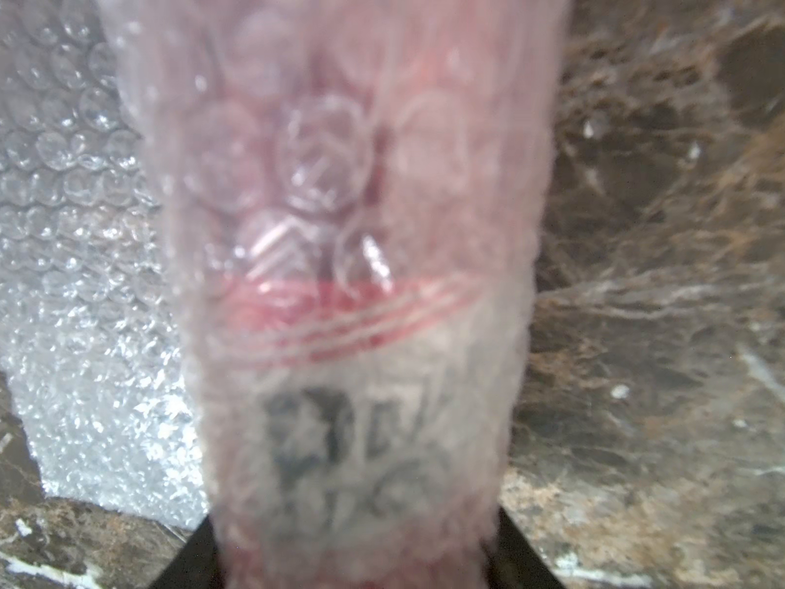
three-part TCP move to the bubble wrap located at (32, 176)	10 cm left, then 7 cm up, then 4 cm forward
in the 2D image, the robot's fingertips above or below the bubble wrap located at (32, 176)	below
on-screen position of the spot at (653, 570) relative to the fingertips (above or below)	below
